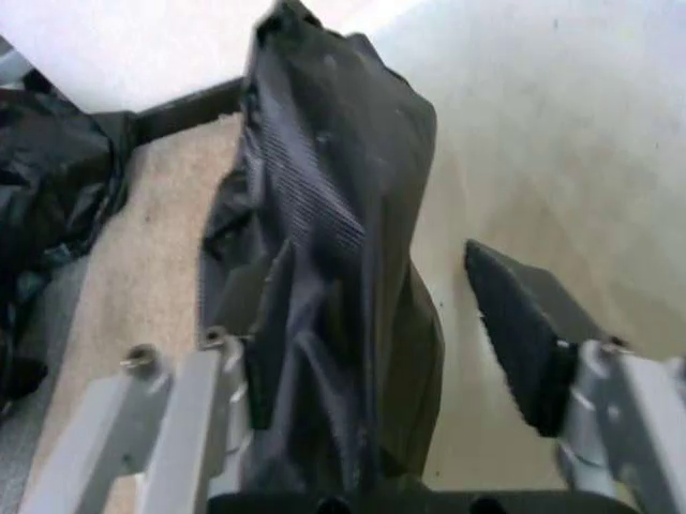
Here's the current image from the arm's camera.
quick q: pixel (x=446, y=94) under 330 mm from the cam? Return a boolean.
true

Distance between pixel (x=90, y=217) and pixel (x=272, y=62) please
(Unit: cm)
roughly 64 cm

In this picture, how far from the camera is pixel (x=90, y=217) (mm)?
roughly 634 mm

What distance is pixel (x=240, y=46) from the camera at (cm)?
roughly 54 cm

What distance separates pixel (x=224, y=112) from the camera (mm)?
roughly 635 mm

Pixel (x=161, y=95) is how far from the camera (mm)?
roughly 628 mm

